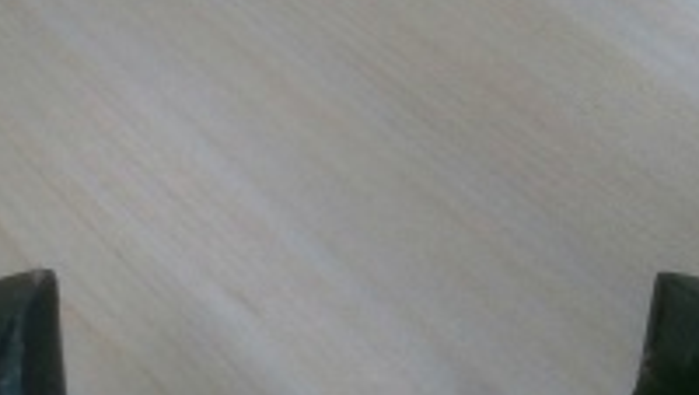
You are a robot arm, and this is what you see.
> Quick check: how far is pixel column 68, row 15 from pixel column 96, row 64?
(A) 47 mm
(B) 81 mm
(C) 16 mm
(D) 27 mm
C
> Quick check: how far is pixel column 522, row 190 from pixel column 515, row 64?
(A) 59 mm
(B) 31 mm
B
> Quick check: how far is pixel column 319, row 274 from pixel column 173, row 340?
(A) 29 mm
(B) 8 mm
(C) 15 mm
A
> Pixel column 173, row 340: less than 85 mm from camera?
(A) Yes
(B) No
B
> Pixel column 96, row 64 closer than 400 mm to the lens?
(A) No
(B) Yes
B
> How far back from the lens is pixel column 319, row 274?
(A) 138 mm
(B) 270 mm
A
